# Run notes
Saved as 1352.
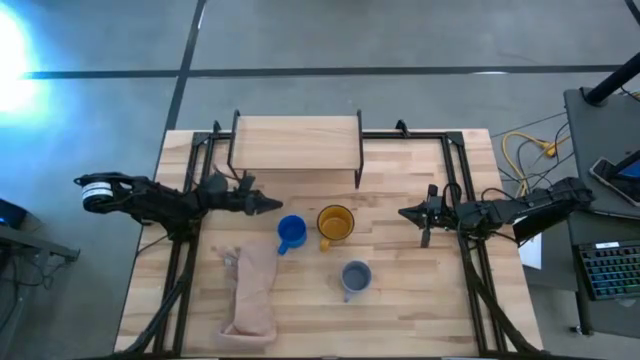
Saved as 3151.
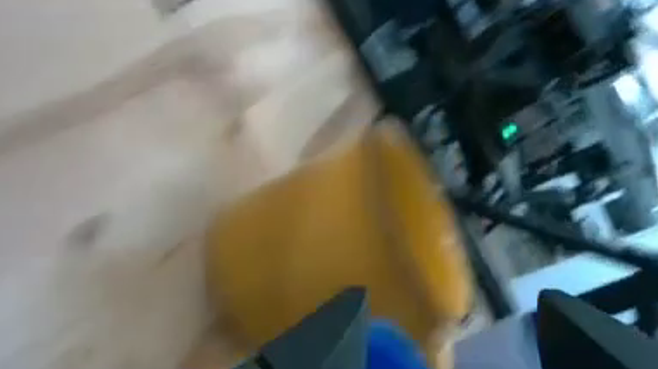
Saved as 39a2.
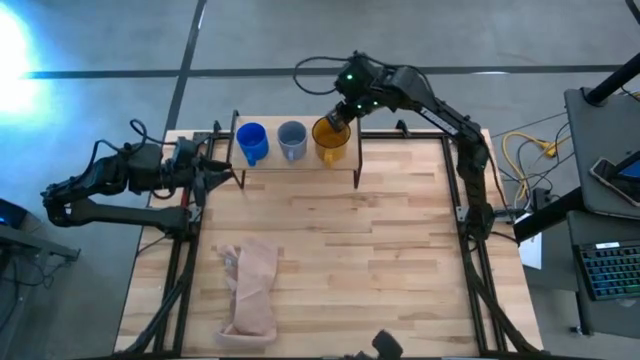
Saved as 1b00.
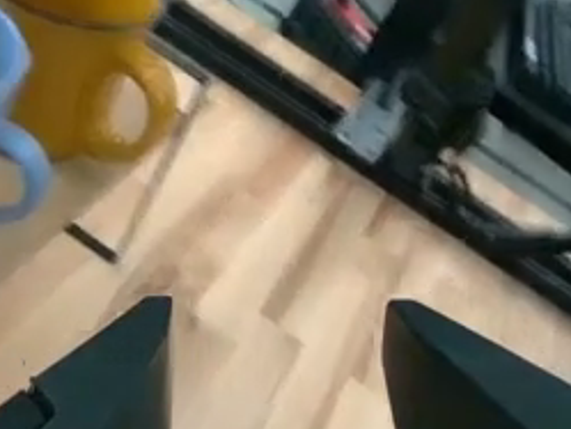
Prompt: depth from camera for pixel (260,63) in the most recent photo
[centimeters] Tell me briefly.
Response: 98.2 centimeters.

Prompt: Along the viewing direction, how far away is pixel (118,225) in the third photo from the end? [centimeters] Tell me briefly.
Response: Somewhere near 30.5 centimeters.

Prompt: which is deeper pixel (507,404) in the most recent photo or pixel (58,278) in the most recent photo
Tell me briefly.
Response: It's pixel (58,278) in the most recent photo.

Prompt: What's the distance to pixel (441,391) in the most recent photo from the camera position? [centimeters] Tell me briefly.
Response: Looks like 8.7 centimeters.

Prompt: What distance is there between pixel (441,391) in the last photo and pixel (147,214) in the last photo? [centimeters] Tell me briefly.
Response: Estimated: 61.1 centimeters.

